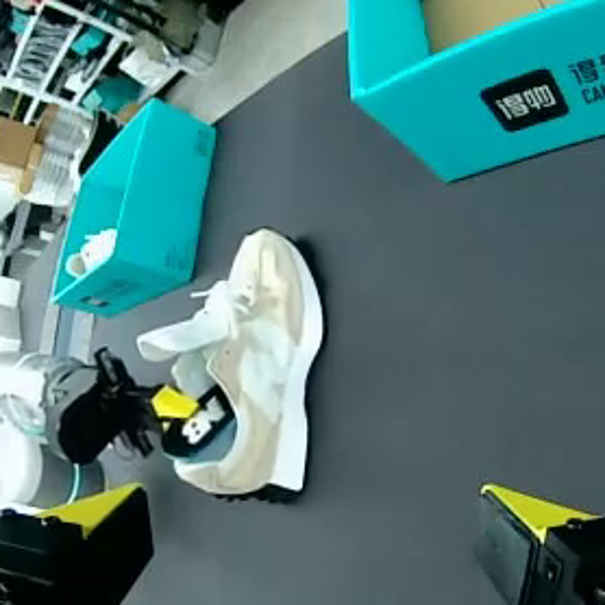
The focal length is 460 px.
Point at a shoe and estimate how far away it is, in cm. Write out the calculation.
Pixel: (253, 340)
Opposite edges: (217, 284), (279, 486)
Size in the image = √((279 − 217)² + (486 − 284)²) = 211 px
Real size ≈ 21.0 cm
Depth = focal length × real size ÷ size in the image = 460 × 21.0 ÷ 211 = 45.8 cm
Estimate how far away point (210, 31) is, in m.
2.887
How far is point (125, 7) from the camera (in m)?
2.407
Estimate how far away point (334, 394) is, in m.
0.444
